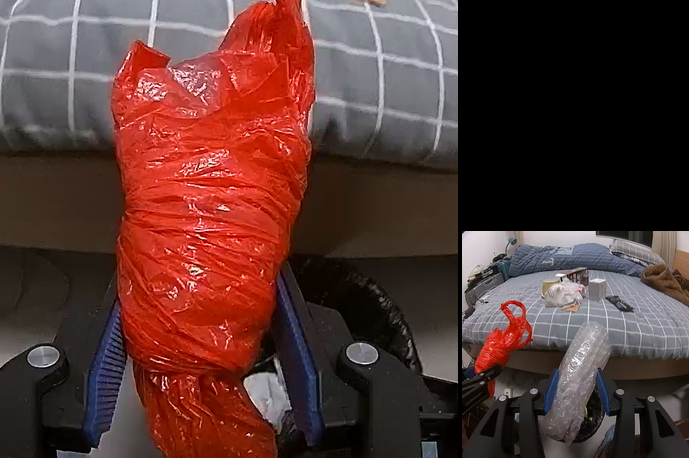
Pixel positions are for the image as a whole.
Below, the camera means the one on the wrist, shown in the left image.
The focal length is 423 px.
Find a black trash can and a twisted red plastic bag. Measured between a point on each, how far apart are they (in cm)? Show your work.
Black trash can: pixel (369, 311), depth ≈ 42.5 cm
Twisted red plastic bag: pixel (212, 221), depth ≈ 9.7 cm
Offset in the image plane ≈ 23.0 cm
Depth offset = 42.5 - 9.7 = 32.8 cm
Total distance = √(offset in the image plane² + depth offset²) = √(23.0² + 32.8²) = 40.1 cm
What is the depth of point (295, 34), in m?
0.13
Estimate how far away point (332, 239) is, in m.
0.41
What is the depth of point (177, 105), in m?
0.12
